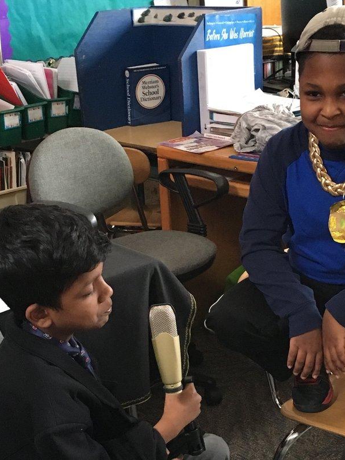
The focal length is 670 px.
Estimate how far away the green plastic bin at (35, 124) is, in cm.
314.6
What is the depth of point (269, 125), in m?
2.406
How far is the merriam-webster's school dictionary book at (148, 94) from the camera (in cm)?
325.6
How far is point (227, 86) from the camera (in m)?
2.740
